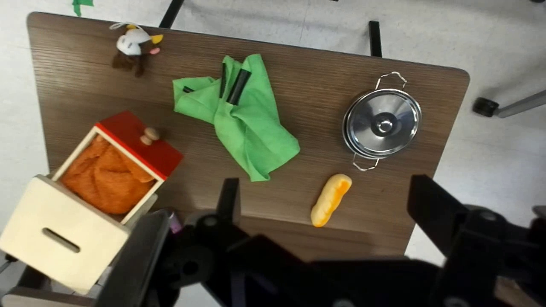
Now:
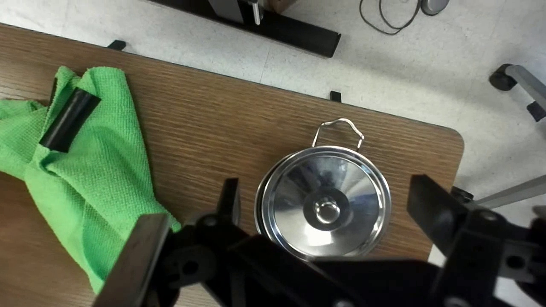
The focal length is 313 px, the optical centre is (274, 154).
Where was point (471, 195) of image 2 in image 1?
[497, 104]
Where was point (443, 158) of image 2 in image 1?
[456, 88]
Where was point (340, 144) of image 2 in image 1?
[391, 85]
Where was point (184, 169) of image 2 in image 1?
[297, 108]
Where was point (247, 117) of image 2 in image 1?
[334, 74]
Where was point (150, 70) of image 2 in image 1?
[274, 51]
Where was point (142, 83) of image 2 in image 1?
[270, 59]
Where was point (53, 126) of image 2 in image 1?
[232, 92]
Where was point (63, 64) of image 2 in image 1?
[223, 53]
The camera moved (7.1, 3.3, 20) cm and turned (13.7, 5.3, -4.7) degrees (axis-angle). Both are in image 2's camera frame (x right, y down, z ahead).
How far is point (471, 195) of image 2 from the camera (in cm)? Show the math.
Match in image 1: (497, 104)
Lens distortion: small
Without the rotation = (497, 104) rotated by (-13.7, -5.3, 4.7) degrees = (456, 196)
Shift in x = 456 - 471 = -15 px
Pixels from centre = 456 - 274 = 182 px
Depth = (focal length * move right - pixels from centre * move ahead) / shift = (313 * 7.1 - 182 * 20) / (-15) = (2222.3 - 3640) / (-15) = -1417.7 / (-15) = 94.5 cm
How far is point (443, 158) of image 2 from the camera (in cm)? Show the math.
Match in image 1: (456, 88)
Lens distortion: small
Without the rotation = (456, 88) rotated by (-13.7, -5.3, 4.7) degrees = (418, 178)
Shift in x = 418 - 443 = -25 px
Pixels from centre = 418 - 274 = 144 px
Depth = (focal length * move right - pixels from centre * move ahead) / shift = (313 * 7.1 - 144 * 20) / (-25) = (2222.3 - 2880) / (-25) = -657.7 / (-25) = 26.3 cm
